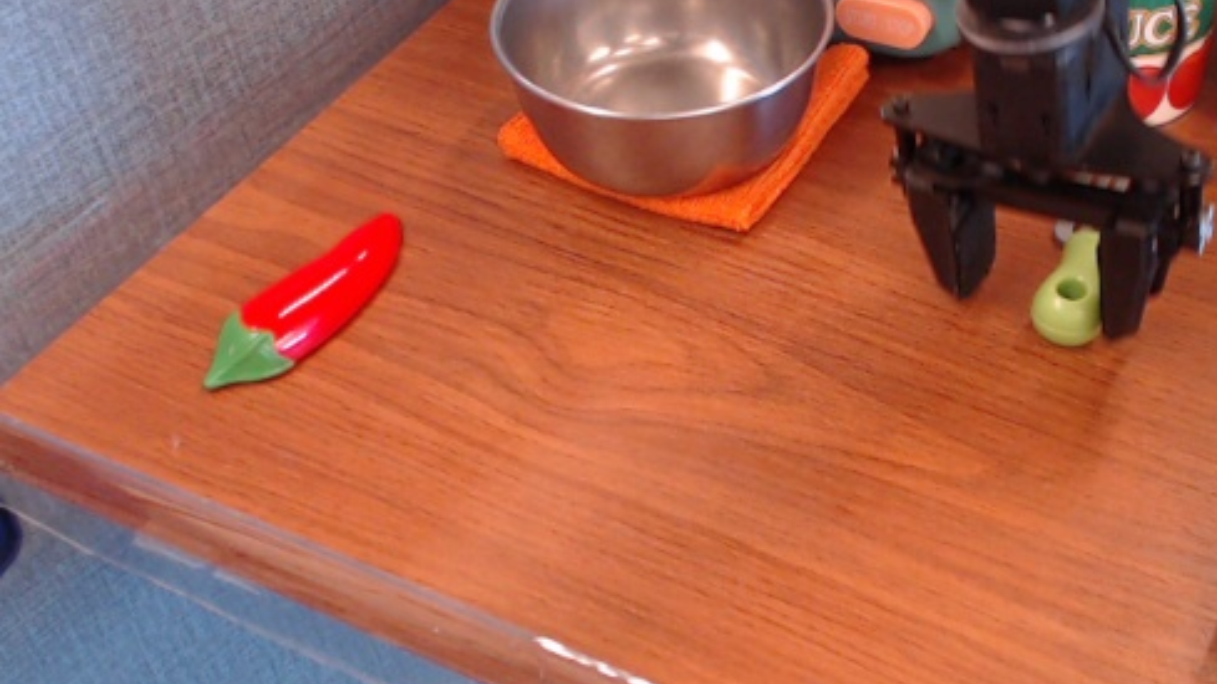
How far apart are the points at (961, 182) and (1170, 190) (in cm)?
6.6
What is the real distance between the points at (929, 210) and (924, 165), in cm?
1.4
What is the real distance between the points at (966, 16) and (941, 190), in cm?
6.5
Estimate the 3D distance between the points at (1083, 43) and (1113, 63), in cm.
2.7
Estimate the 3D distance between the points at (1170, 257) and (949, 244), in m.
0.068
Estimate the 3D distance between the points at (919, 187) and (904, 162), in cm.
1.4
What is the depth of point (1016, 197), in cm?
45.9
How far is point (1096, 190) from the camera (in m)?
0.447
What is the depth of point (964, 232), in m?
0.479
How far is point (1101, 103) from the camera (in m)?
0.438
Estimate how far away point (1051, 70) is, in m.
0.408
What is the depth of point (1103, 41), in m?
0.426
